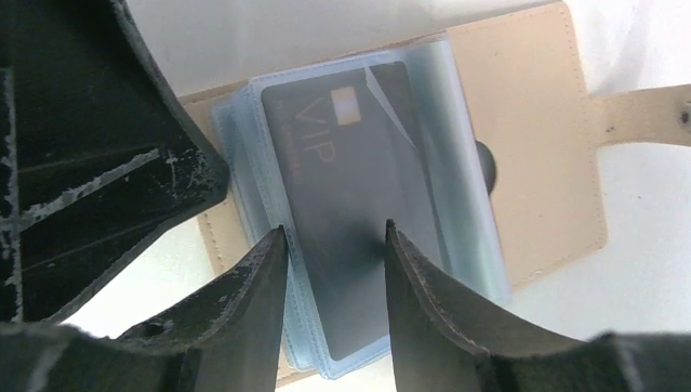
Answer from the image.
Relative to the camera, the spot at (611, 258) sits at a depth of 21.0 centimetres.
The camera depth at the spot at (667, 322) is 22.6 centimetres.
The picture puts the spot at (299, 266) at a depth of 14.4 centimetres.
